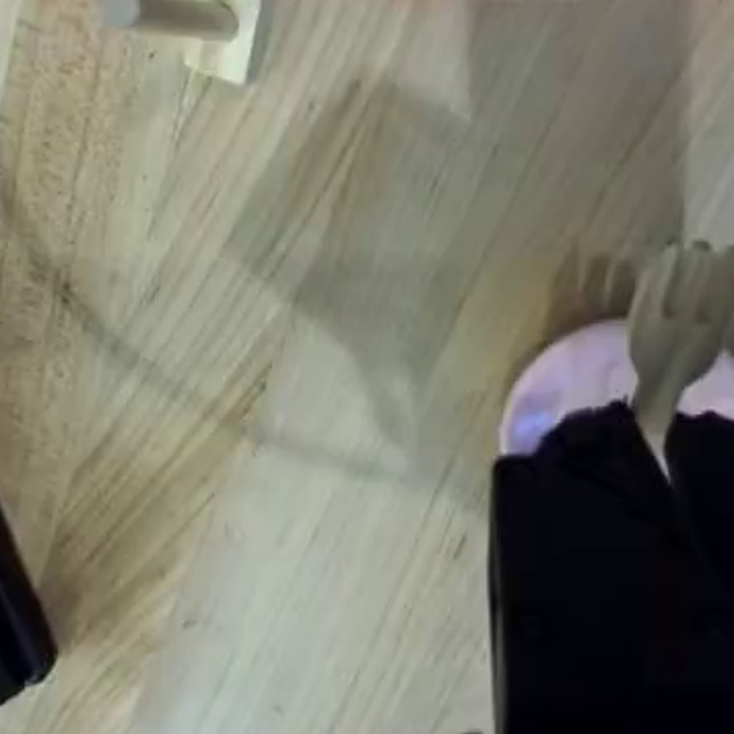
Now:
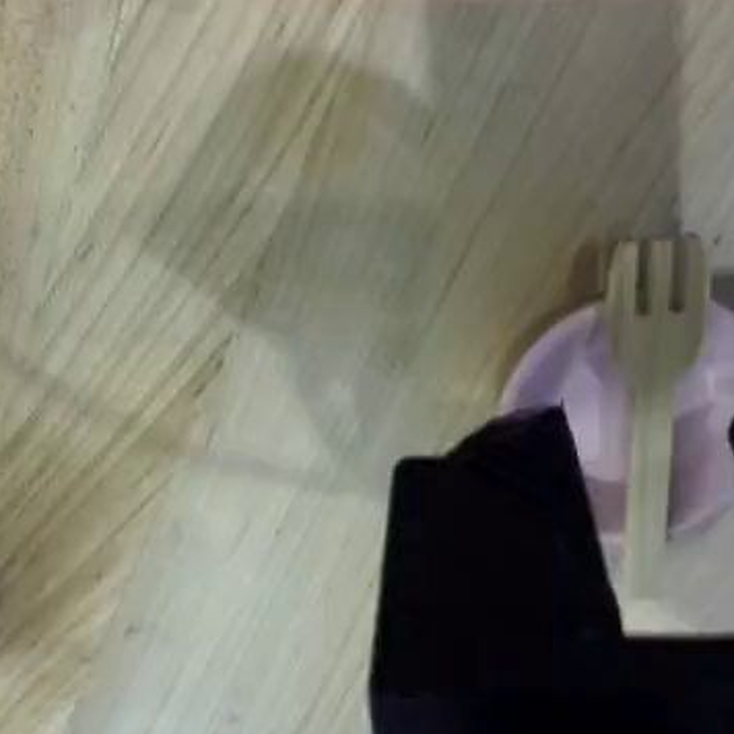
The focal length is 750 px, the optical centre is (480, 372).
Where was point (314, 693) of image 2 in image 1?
[348, 684]
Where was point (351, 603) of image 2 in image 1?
[380, 600]
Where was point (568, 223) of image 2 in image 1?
[557, 260]
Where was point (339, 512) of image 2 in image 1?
[367, 516]
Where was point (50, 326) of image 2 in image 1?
[125, 356]
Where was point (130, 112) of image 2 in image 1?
[190, 179]
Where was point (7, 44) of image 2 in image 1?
[94, 129]
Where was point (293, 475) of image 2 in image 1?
[327, 483]
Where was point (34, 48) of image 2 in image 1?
[115, 131]
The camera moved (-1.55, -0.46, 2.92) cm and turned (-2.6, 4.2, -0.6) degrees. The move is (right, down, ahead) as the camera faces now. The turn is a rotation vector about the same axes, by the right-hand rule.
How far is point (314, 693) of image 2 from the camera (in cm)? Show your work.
Same point in image 1: (348, 684)
Lens distortion: small
Without the rotation = (348, 684) rotated by (2.6, -4.2, 0.6) degrees = (290, 648)
Parallax in y = 648 - 693 = -45 px
Pixels from centre = 648 - 372 = 276 px
Depth = (focal length * move down - pixels from centre * move ahead) / parallax = (750 * (-0.46) - 276 * 2.92) / (-45) = (-345 - 805.92) / (-45) = -1150.92 / (-45) = 25.6 cm
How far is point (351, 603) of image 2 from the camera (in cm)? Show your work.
Same point in image 1: (380, 600)
Lens distortion: small
Without the rotation = (380, 600) rotated by (2.6, -4.2, 0.6) degrees = (323, 565)
Parallax in y = 565 - 603 = -38 px
Pixels from centre = 565 - 372 = 193 px
Depth = (focal length * move down - pixels from centre * move ahead) / parallax = (750 * (-0.46) - 193 * 2.92) / (-38) = (-345 - 563.56) / (-38) = -908.56 / (-38) = 23.9 cm
